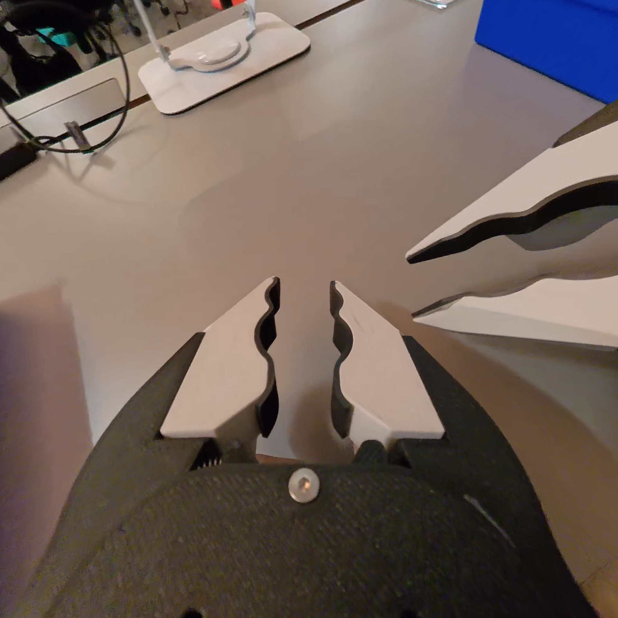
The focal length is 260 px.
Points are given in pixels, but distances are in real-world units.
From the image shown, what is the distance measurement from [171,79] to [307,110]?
0.735ft

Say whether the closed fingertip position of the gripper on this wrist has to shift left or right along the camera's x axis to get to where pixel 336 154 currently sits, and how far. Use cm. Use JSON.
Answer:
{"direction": "right", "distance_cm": 2.8}

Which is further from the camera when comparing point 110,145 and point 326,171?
point 110,145

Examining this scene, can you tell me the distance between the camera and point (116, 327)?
0.690 feet

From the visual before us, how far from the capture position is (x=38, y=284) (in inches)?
9.55

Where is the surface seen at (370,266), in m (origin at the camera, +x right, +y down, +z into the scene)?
(0.048, -0.032, 0.200)

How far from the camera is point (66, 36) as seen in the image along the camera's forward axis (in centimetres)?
170.2

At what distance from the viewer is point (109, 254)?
24.5 cm

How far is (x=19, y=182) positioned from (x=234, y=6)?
1.440 feet

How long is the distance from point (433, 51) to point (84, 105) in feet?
1.563

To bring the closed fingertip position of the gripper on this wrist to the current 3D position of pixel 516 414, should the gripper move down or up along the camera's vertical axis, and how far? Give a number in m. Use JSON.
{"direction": "down", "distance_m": 0.074}

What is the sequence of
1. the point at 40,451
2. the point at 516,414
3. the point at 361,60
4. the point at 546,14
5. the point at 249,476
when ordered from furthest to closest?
1. the point at 361,60
2. the point at 546,14
3. the point at 40,451
4. the point at 516,414
5. the point at 249,476

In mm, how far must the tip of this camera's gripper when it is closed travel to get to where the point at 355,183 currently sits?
138

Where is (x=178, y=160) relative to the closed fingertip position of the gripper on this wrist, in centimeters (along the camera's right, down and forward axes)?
(-14.6, -15.1, 13.7)

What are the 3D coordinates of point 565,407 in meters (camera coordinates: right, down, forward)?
(0.143, 0.055, 0.145)

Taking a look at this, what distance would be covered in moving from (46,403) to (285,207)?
24.1 cm

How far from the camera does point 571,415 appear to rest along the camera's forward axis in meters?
0.143

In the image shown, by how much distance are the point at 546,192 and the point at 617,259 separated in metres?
0.145

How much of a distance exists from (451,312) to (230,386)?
91mm

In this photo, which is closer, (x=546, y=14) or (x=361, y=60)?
(x=546, y=14)

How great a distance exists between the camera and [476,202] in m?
0.109

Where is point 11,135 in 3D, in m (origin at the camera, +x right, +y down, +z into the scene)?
(-0.373, -0.218, 0.325)

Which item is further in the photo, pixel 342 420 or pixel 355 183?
pixel 355 183

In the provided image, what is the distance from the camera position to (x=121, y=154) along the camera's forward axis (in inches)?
12.22

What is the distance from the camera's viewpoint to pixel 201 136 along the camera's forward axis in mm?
302

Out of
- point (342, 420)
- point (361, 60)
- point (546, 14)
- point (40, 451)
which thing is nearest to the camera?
point (342, 420)

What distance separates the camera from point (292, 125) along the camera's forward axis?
0.286 meters
